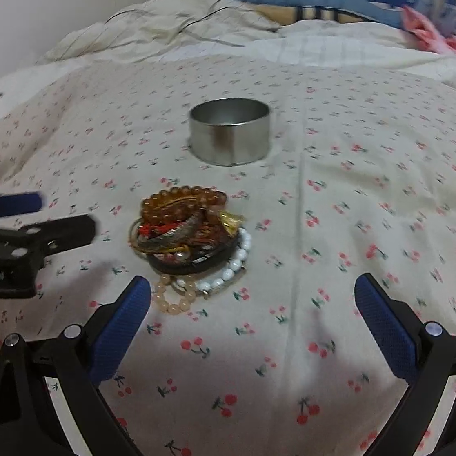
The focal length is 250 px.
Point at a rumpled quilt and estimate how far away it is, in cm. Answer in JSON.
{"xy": [170, 27], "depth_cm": 67.2}
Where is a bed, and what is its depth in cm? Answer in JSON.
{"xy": [394, 200], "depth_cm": 22.5}
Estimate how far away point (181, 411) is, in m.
0.101
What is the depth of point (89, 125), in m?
0.349
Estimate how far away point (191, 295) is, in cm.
16.9
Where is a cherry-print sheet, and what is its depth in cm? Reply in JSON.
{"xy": [374, 221], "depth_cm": 20.3}
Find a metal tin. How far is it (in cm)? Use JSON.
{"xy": [229, 131], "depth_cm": 24.8}
